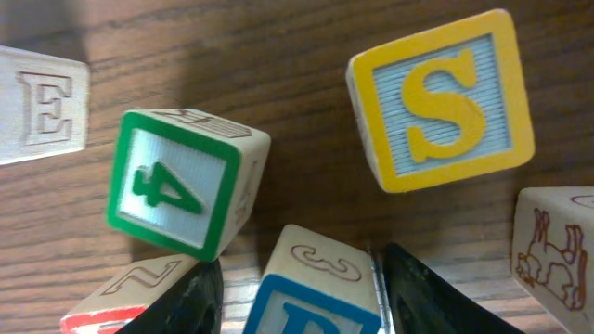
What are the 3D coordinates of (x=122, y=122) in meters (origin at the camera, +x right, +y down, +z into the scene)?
(-0.039, -0.010, 0.069)

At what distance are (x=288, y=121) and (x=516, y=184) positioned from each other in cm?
7.0

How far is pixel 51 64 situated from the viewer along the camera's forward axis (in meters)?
0.087

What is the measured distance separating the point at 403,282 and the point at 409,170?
0.034 metres

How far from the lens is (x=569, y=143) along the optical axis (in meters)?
0.084

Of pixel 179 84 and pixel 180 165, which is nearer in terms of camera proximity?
pixel 180 165

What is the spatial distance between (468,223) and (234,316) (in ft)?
0.282

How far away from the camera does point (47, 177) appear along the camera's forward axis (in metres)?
0.109

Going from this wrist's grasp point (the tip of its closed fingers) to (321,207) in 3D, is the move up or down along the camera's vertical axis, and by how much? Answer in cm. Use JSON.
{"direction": "up", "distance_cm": 2.1}

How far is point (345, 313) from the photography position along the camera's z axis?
0.227 feet

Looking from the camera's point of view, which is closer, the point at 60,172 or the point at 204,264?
the point at 204,264

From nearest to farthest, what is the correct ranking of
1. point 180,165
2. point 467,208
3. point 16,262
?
point 180,165
point 467,208
point 16,262

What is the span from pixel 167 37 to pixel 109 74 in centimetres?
2.4

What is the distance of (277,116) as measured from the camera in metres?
0.094

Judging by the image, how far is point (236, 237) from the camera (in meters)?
0.103

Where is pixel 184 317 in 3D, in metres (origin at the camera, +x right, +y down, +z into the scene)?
(-0.025, 0.034, 0.067)

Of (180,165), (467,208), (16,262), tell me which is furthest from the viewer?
(16,262)

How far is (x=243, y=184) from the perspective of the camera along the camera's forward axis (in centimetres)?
7.6

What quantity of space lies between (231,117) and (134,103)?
3.4 centimetres

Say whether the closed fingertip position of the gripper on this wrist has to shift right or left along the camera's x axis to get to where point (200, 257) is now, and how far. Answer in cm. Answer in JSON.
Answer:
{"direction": "left", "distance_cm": 2.2}

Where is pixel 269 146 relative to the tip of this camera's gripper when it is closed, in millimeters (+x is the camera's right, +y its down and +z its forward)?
(-7, -41, 0)

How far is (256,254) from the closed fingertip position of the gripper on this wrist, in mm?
16

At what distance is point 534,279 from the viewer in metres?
0.080

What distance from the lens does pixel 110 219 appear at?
0.242 ft

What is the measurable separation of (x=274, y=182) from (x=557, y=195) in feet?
0.258

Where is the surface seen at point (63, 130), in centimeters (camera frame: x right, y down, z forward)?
(-7.3, -1.1, 9.4)
